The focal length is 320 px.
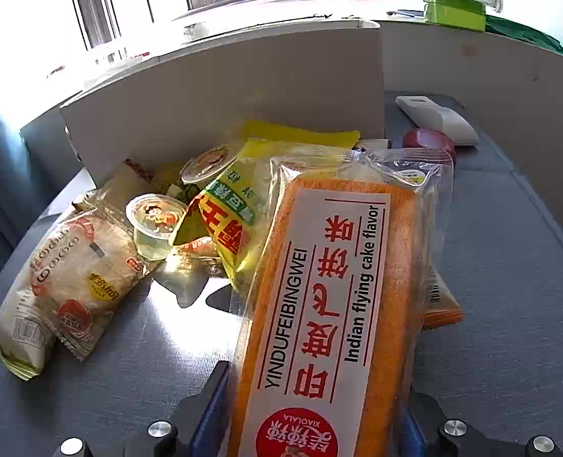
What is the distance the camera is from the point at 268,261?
0.370ft

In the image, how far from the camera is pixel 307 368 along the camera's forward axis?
3.49 inches

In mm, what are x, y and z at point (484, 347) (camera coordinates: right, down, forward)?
(98, 54, 121)

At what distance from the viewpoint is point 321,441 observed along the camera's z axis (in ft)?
0.248

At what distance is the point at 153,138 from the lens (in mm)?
254

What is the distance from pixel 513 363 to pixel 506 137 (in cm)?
48.8

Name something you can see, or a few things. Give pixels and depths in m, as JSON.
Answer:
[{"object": "grey box", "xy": [229, 97], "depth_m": 0.225}, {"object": "orange cake packet", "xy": [331, 322], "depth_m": 0.094}]

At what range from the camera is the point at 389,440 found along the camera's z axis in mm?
73

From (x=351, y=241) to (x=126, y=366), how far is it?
13.9 centimetres

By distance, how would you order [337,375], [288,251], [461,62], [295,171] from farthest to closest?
[461,62], [295,171], [288,251], [337,375]

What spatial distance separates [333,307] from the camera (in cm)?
9.7

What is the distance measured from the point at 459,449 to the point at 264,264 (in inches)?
3.46

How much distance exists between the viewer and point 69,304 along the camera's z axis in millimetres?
158

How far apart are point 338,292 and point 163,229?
5.11 inches

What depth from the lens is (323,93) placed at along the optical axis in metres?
0.215

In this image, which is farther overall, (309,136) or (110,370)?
(309,136)

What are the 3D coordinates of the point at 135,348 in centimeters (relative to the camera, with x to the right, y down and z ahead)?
(-8.6, 6.5, 15.8)

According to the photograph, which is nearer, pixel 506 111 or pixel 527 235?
pixel 527 235
